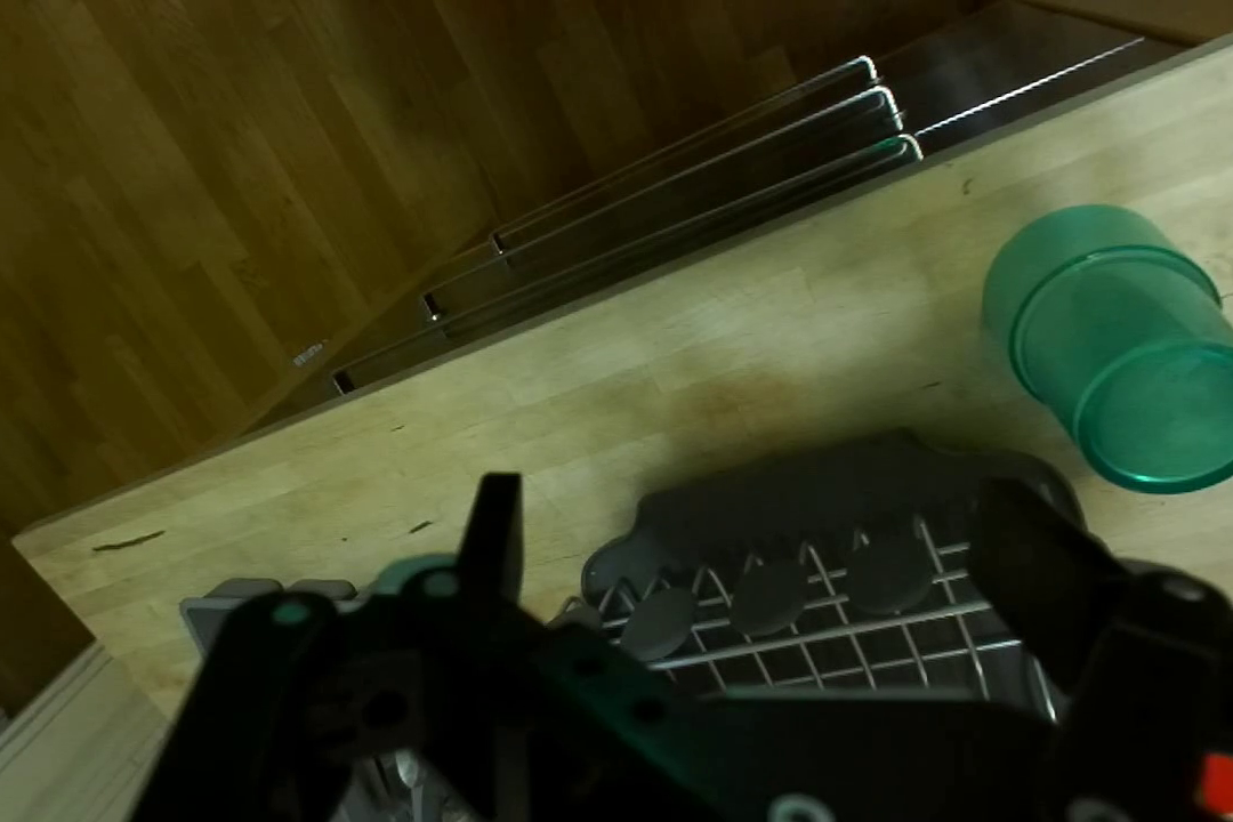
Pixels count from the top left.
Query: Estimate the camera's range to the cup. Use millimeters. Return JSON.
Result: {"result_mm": 319}
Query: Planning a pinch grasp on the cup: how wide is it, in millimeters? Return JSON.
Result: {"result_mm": 86}
